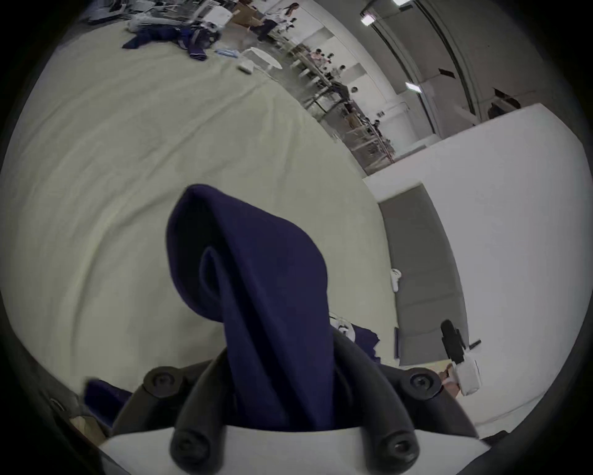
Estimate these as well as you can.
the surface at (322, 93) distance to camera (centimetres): 220.1
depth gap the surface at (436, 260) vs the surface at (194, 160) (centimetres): 52.1
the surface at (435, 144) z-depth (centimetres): 111.4
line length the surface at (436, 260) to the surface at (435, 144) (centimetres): 114.9
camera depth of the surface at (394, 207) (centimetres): 111.4
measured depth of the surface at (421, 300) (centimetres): 72.5
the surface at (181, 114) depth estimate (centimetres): 22.3
